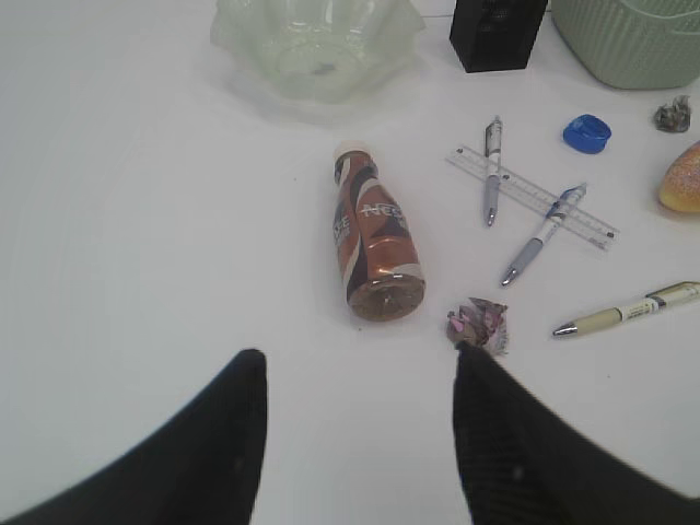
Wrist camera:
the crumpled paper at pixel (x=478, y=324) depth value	38.1 cm
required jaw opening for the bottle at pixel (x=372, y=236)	5.3 cm
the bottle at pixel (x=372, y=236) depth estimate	37.7 cm
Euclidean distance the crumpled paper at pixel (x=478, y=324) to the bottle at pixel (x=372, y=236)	9.7 cm
